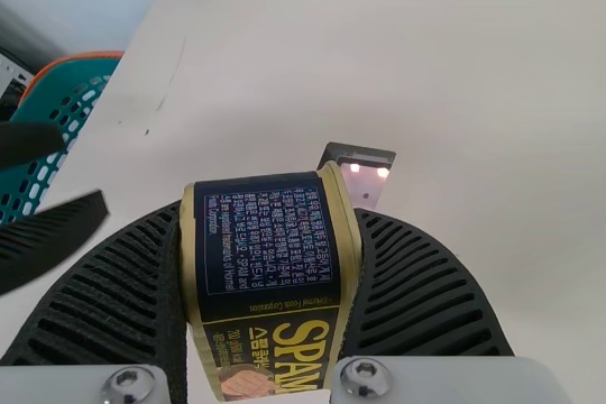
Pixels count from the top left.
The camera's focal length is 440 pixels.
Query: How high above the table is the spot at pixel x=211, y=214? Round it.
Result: 20 centimeters
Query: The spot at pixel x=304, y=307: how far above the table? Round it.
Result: 19 centimeters
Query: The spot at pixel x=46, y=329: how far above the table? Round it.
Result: 24 centimeters
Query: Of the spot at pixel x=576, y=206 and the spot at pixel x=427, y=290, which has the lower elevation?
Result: The spot at pixel x=576, y=206
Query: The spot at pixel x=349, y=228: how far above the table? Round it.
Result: 19 centimeters
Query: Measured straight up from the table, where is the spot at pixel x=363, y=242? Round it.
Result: 19 centimeters
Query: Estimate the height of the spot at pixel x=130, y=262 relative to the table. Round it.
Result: 22 centimeters
